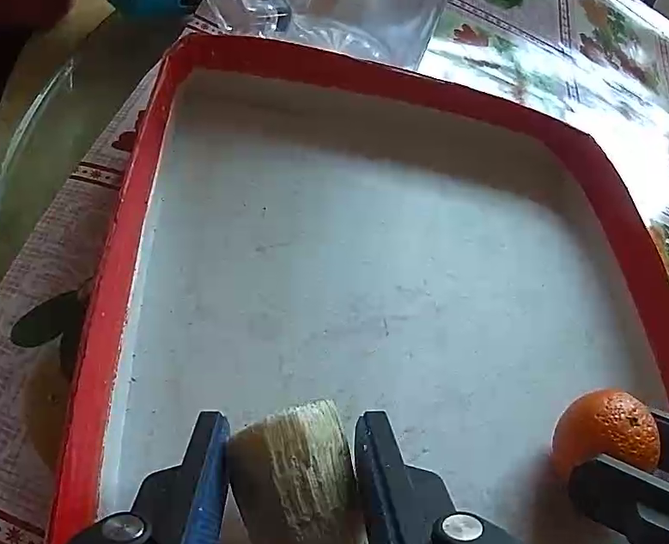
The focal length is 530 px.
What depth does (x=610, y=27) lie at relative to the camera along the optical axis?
0.38 m

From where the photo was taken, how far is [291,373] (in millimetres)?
151

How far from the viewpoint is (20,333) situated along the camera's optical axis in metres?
0.13

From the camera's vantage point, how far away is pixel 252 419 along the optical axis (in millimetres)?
139

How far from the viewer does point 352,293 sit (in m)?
0.17

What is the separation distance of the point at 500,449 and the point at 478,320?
0.157ft

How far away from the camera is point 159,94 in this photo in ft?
0.55

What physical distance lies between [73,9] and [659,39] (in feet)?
1.65

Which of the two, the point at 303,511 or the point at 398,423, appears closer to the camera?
the point at 303,511

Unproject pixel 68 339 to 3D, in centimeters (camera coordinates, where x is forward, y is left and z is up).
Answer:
(13.7, 7.6, -1.9)

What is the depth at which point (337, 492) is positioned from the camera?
102 millimetres

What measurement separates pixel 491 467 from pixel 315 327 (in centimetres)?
7.1

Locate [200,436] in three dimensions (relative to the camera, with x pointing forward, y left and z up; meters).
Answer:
(0.105, 0.028, -0.034)

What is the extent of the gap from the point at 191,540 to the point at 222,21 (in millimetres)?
188

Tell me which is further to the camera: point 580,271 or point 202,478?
point 580,271

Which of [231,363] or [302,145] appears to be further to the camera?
[302,145]

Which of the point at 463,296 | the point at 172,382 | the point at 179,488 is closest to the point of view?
the point at 179,488

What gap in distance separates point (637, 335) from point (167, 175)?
19.9 cm

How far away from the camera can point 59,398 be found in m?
0.13

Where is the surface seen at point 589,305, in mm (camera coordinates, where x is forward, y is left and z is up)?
(208, -109, -13)

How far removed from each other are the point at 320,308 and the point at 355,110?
0.325 feet

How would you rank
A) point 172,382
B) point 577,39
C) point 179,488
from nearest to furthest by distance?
point 179,488 → point 172,382 → point 577,39

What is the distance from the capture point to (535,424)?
0.17 metres
